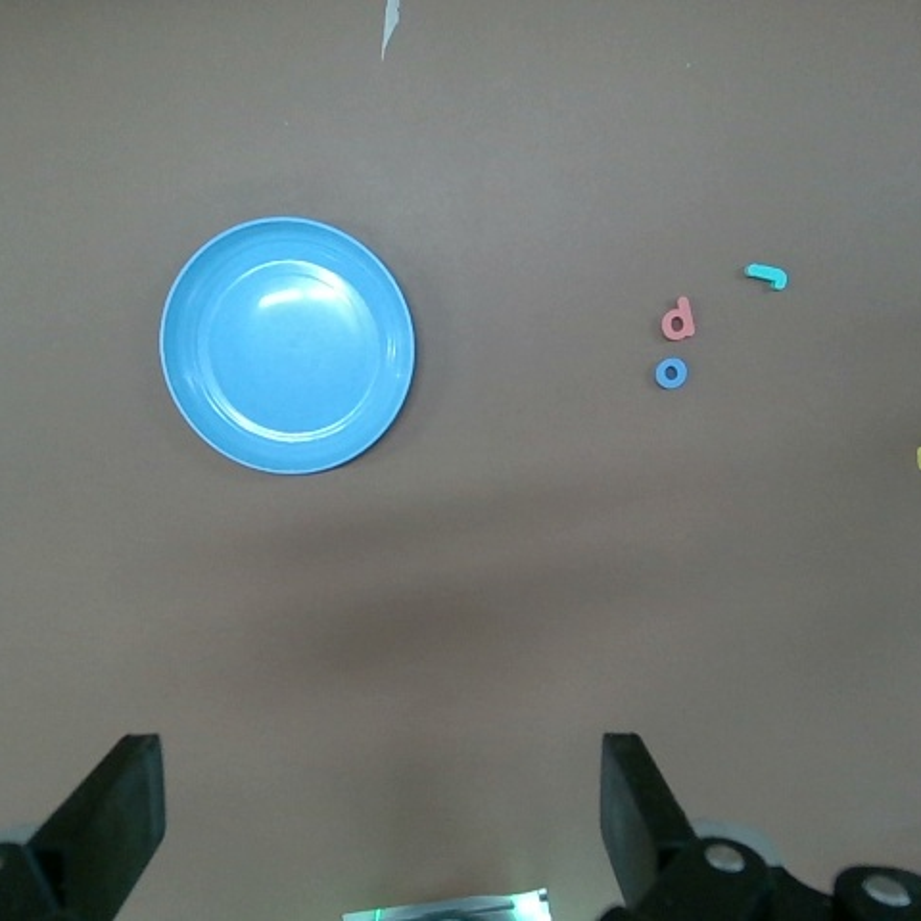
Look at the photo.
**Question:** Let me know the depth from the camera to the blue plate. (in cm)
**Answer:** 59.6 cm.

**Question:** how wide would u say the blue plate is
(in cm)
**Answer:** 19.9 cm.

